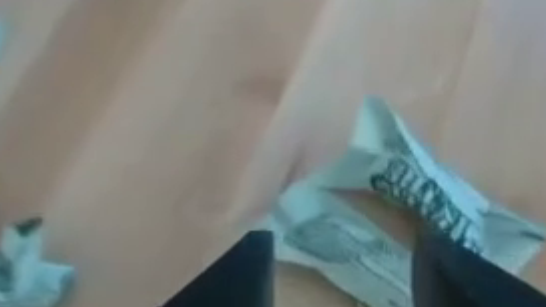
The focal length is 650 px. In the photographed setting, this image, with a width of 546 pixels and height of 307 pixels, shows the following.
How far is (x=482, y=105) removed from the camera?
7.25 inches

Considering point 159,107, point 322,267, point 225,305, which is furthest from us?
point 159,107

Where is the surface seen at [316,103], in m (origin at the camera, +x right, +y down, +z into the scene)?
(0.012, -0.014, 0.186)

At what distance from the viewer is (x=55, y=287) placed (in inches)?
5.94

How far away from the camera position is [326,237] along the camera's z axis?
0.158m

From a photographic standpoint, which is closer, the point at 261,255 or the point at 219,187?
the point at 261,255

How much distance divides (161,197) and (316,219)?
4.0 centimetres

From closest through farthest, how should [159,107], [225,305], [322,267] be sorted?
[225,305], [322,267], [159,107]

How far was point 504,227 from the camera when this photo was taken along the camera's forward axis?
6.19 inches

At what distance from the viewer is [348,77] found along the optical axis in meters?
0.191

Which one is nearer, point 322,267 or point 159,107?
point 322,267

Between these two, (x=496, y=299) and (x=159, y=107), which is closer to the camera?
(x=496, y=299)

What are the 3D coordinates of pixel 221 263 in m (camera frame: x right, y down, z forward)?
(-0.007, 0.016, 0.093)

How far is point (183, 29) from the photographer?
202 mm

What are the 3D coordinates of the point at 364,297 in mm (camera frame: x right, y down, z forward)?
(21, 33, 150)

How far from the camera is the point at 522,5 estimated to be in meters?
0.206

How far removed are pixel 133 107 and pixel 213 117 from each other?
23 mm

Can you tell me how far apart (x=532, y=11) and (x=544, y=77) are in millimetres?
27

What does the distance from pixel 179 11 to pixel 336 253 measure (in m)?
0.096

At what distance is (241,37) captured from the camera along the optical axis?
200mm

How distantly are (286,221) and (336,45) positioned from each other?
0.205 feet

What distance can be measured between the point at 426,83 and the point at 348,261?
6.3cm

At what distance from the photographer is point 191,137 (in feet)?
0.589
